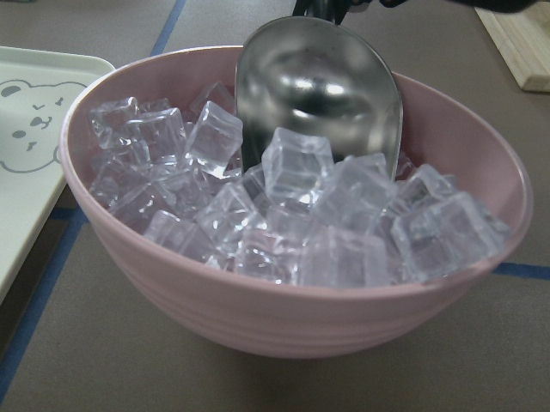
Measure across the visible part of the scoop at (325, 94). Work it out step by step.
Physical size: about 9.3 cm
Edge pixels: (235, 90), (400, 99)
Apparent size = sqrt((400 - 235)^2 + (99 - 90)^2) = 165 px
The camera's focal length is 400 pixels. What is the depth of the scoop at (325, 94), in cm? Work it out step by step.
Distance = focal length * physical size / apparent size = 400 * 9.3 / 165 = 22.5 cm
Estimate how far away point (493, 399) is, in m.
0.215
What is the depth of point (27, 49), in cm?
35.3
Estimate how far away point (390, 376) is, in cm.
21.9
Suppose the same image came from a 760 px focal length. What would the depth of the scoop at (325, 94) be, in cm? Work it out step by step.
Distance = focal length * physical size / apparent size = 760 * 9.3 / 165 = 42.8 cm
